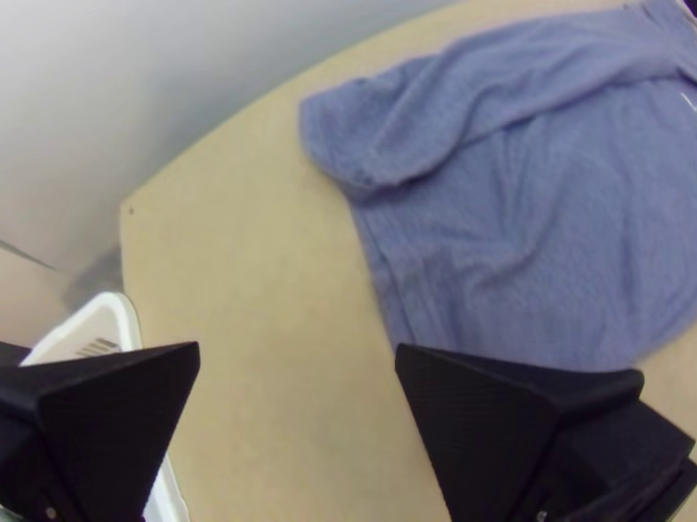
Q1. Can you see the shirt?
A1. yep

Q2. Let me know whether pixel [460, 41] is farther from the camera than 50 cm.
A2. nope

